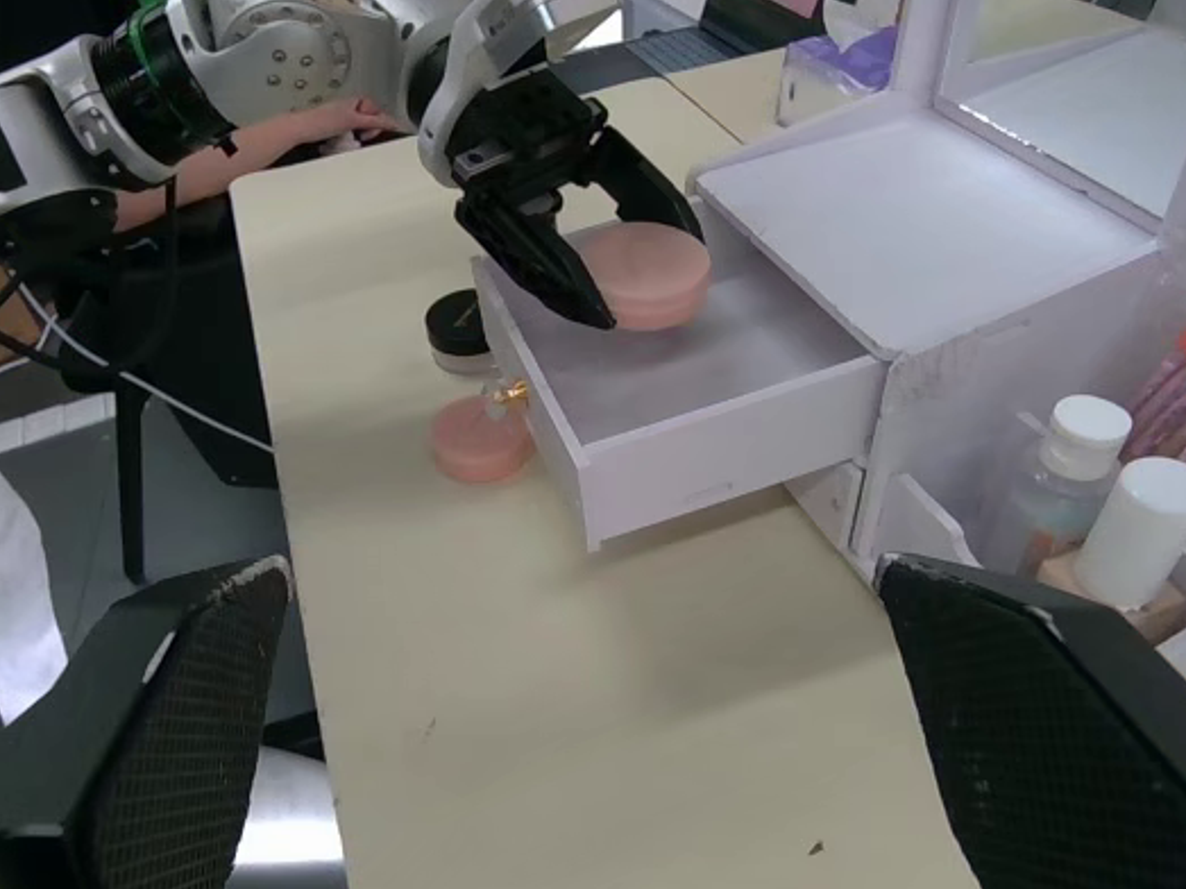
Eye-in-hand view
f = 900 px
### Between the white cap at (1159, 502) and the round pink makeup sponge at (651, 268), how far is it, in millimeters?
Roughly 188 mm.

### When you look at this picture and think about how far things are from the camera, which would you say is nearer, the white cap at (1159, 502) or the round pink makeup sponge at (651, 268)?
Looks like the white cap.

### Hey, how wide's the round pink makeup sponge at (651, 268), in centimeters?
I'd estimate 4.5 cm.

